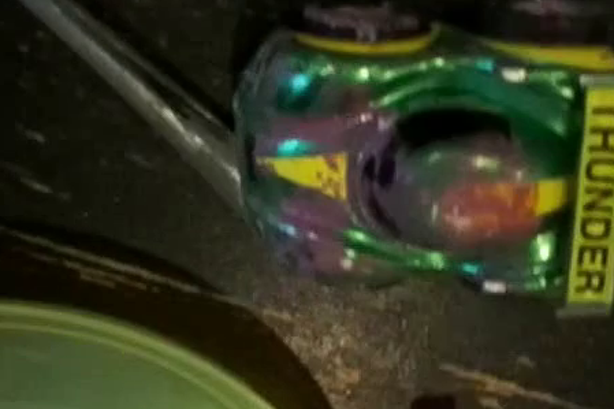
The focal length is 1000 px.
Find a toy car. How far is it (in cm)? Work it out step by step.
Location: (436, 138)
Edges: (416, 271), (447, 25)
Size in pixels = sqrt((447 - 416)^2 + (271 - 25)^2) = 248 px
Real size ≈ 5.0 cm
Depth = focal length * real size / size in pixels = 1000 * 5.0 / 248 = 20.2 cm
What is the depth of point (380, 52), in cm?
19.7
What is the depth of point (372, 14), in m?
0.21
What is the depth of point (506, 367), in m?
0.27
